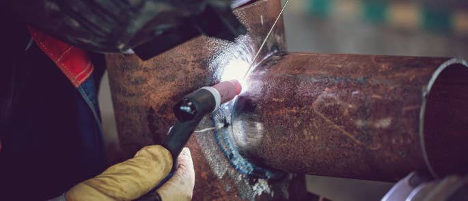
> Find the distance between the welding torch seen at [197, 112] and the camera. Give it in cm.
70.8 centimeters.
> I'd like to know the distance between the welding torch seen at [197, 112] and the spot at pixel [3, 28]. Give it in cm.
26.2 centimeters.
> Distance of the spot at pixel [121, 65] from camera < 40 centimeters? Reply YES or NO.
NO.
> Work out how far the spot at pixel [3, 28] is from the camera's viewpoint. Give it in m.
0.763 meters.
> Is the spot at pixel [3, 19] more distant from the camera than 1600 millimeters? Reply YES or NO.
NO.
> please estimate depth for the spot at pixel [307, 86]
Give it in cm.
74.1 centimeters.
